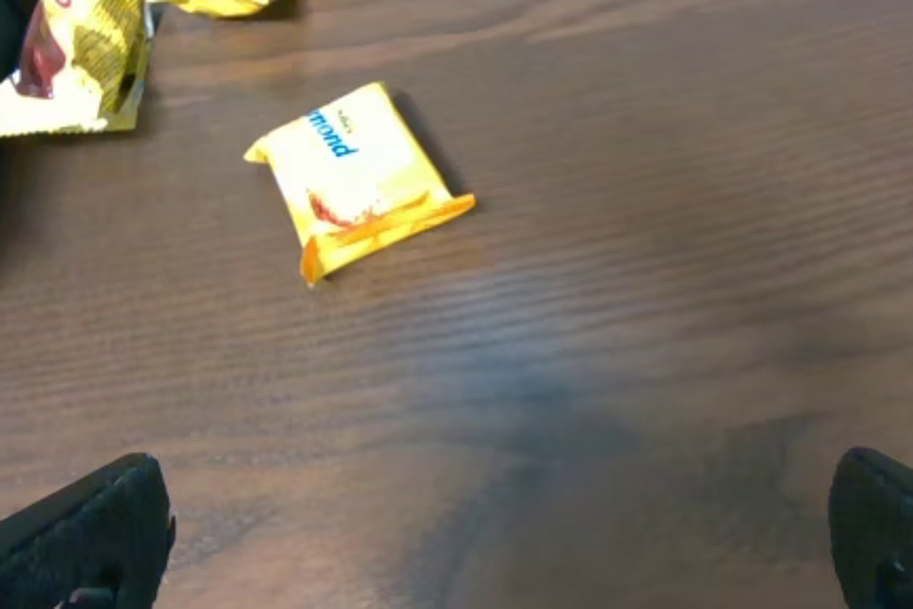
In which direction, left or right, would the yellow snack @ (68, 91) travel across the frame if it were brought toward the middle?
(a) right
(b) left
Answer:
a
Looking at the front of a transparency of this image, is the yellow Le-mond packet @ (360, 182) on the right or left of the yellow snack?
(a) left
(b) right
Answer:
b
